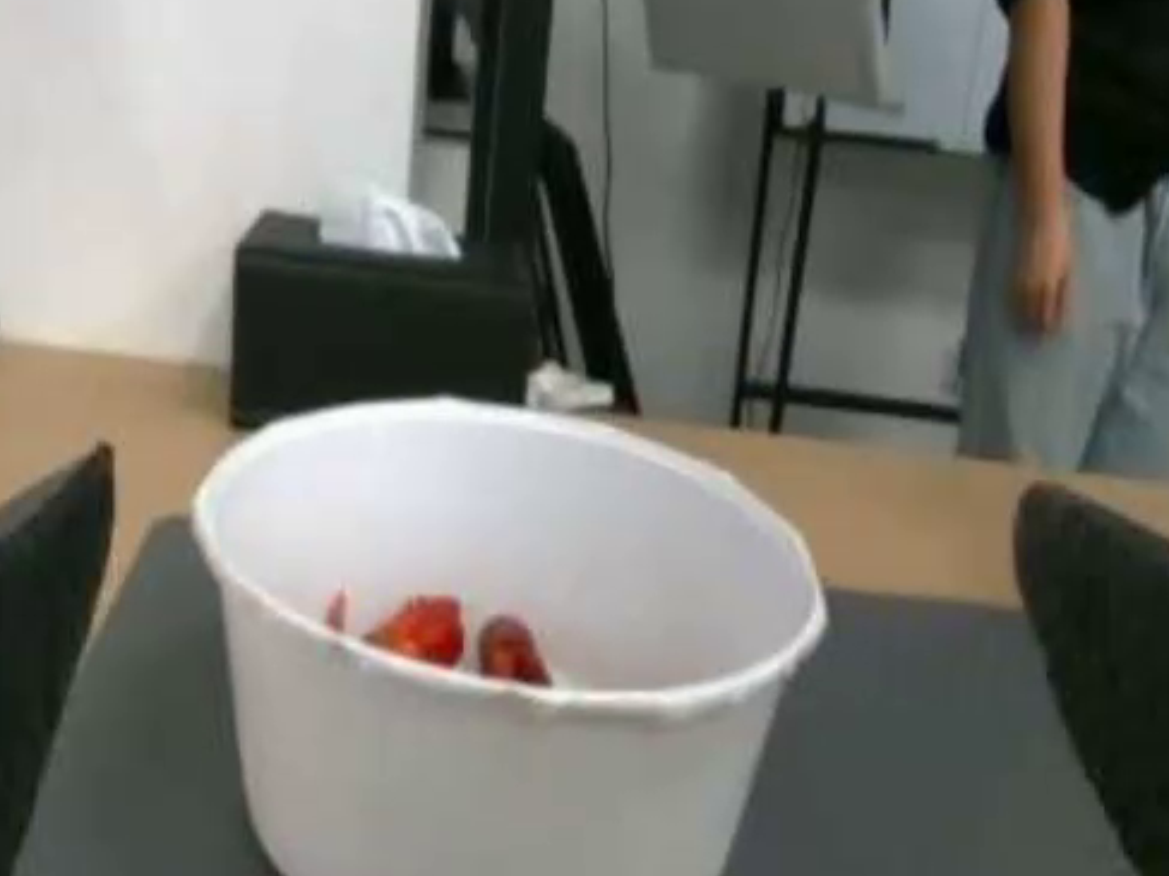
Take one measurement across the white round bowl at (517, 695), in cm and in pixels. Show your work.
True span ≈ 19.2 cm
Opposite edges: (209, 566), (747, 791)
Apparent span = √((747 - 209)² + (791 - 566)²) = 583 px
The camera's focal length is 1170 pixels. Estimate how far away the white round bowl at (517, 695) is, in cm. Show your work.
Distance from the camera = focal length · true span / apparent span = 1170 · 19.2 / 583 = 38.5 cm
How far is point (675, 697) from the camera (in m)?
0.350
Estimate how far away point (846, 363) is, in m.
3.075
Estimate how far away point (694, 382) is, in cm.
308.6
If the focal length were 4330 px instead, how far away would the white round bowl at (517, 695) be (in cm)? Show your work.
Distance from the camera = focal length · true span / apparent span = 4330 · 19.2 / 583 = 142.6 cm
